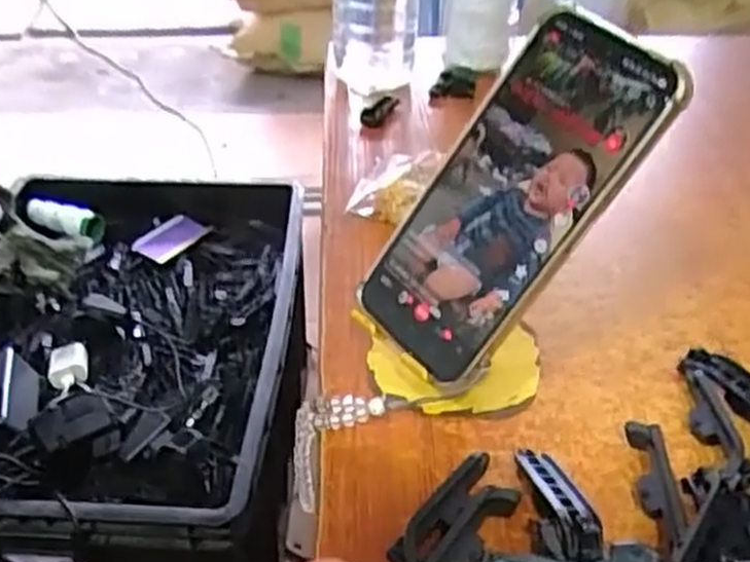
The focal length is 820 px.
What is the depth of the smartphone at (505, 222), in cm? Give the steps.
Edges: (637, 39), (397, 347)
Actual size parallel to the image plane: about 18.0 cm
Size in the image = sqrt((637 - 397)^2 + (347 - 39)^2) = 390 px
Depth = focal length * actual size / size in the image = 820 * 18.0 / 390 = 37.8 cm
